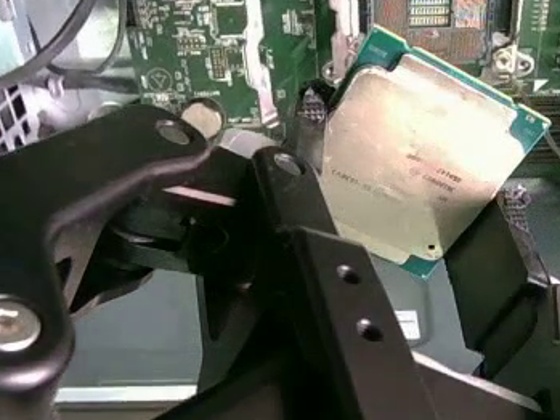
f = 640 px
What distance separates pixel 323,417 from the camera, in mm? The camera is separated from pixel 323,417 by 73 mm.
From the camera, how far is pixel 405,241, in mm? Looking through the camera, pixel 405,241 is about 155 mm away.
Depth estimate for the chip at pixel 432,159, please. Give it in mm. In this image, the depth of the chip at pixel 432,159 is roughly 143 mm.
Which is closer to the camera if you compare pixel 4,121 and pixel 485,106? Between pixel 4,121 and pixel 485,106, the lens is nearest to pixel 485,106.
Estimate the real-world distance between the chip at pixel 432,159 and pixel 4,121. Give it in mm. A straight line from the chip at pixel 432,159 to pixel 4,121 would be 248 mm long.
